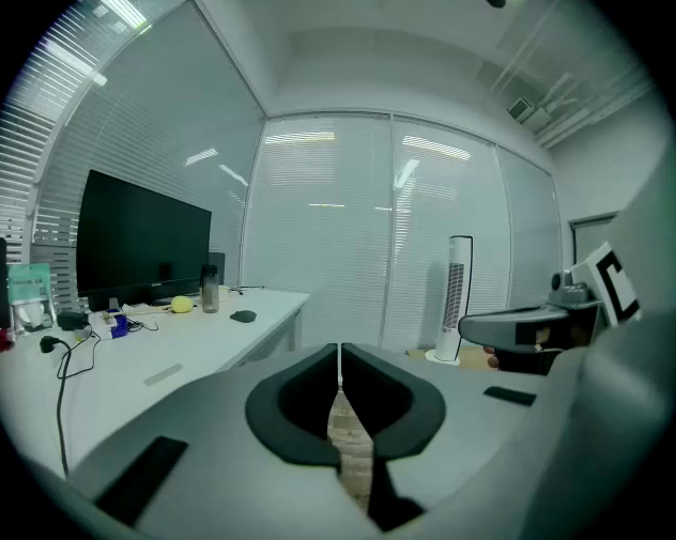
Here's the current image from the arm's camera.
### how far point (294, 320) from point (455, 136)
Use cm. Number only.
212.4

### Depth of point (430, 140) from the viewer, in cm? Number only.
106.3

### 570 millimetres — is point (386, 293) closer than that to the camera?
no

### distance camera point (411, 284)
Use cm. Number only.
112.5

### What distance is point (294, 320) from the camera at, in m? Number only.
1.092

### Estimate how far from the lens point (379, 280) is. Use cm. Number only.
114.4

